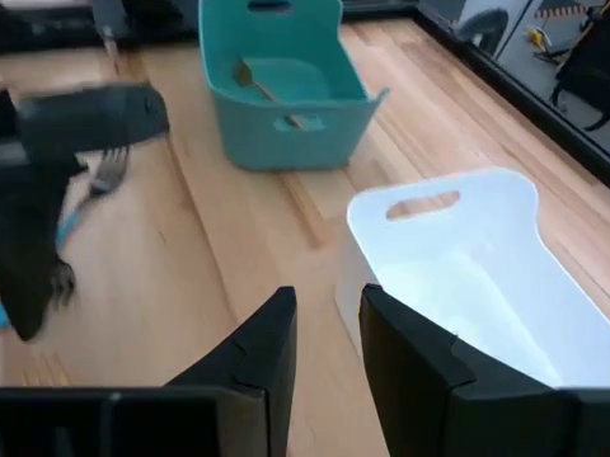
(1) How far into the scene is the spot at pixel (331, 377), counting from the camera?
a: 2.4 inches
b: 10.2 inches
c: 5.0 inches
Solution: b: 10.2 inches
(2) How far away does the spot at pixel (238, 67) sit from the point where this was shot?
a: 124.7 inches
b: 64.9 inches
c: 17.6 inches
d: 33.8 inches
Solution: c: 17.6 inches
(3) Find the depth of the spot at pixel (23, 353).
a: 22.4 inches
b: 9.4 inches
c: 14.5 inches
d: 6.1 inches
Solution: b: 9.4 inches
(4) How far into the scene is the spot at pixel (174, 271), counting from the camera?
a: 5.8 inches
b: 11.4 inches
Solution: b: 11.4 inches
(5) Depth estimate for the spot at pixel (582, 66), please.
a: 81.0 inches
b: 134.3 inches
Solution: a: 81.0 inches
